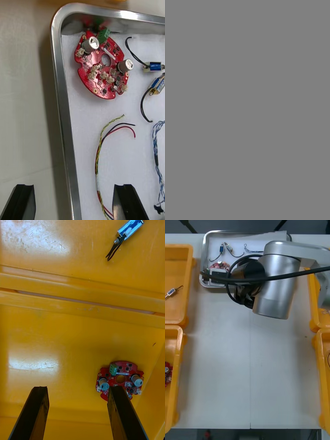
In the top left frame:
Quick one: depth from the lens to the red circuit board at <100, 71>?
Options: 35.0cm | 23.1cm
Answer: 23.1cm
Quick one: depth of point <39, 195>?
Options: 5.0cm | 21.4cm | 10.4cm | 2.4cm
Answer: 21.4cm
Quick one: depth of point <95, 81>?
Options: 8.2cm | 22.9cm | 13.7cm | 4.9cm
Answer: 22.9cm
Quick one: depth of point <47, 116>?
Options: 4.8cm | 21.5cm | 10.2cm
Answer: 21.5cm
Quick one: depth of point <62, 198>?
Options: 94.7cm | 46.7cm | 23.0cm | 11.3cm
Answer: 23.0cm
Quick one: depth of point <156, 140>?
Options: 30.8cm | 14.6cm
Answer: 30.8cm
